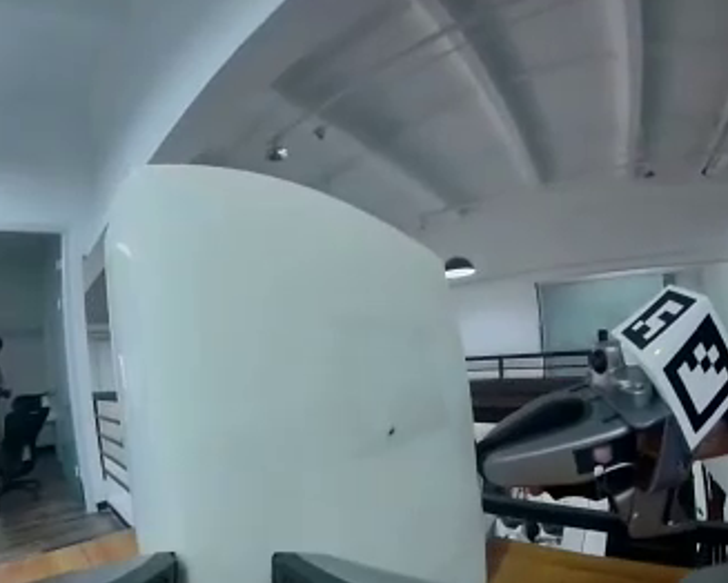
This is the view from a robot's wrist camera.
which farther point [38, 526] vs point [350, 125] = Point [350, 125]
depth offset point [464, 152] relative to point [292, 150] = 3.0 ft
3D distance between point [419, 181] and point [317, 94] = 7.8 ft
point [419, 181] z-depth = 17.5 ft
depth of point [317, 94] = 10.8 ft
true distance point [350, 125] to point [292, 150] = 2.3 ft
